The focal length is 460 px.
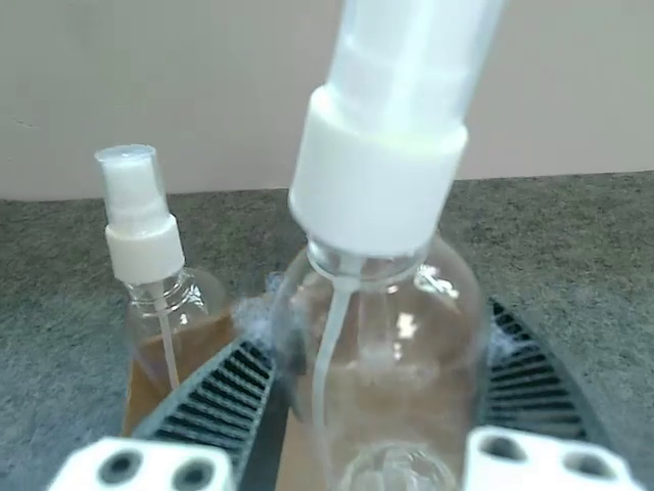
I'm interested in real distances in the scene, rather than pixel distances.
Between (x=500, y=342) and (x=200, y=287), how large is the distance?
0.354 feet

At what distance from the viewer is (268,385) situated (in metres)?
0.100

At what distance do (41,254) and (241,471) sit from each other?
352 millimetres

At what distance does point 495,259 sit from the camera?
278 mm

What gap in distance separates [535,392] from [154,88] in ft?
1.028

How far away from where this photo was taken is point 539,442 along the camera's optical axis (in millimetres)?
74

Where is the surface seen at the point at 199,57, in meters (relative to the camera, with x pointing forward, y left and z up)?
(0.302, 0.083, 0.123)

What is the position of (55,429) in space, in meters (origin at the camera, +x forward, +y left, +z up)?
(0.240, 0.141, -0.095)

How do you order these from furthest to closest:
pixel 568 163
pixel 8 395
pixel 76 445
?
pixel 568 163
pixel 8 395
pixel 76 445

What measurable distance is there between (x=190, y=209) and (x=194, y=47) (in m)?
0.127

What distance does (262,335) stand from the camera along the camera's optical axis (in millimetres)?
109

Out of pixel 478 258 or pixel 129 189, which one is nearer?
pixel 129 189

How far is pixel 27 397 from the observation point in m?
0.259

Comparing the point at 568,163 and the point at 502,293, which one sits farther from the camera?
the point at 568,163

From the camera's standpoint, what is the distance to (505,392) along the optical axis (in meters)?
0.092

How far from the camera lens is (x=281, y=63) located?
29.8cm

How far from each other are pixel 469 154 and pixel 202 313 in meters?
0.232

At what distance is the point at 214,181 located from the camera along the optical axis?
0.372 meters

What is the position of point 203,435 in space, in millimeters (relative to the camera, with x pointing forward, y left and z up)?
(86, 23, -35)

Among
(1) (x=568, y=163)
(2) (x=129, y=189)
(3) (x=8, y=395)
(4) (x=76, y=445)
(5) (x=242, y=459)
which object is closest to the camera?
(5) (x=242, y=459)

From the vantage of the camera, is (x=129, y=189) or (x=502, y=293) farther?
(x=502, y=293)

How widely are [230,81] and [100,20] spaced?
0.287ft

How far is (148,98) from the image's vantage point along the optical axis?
12.88 inches
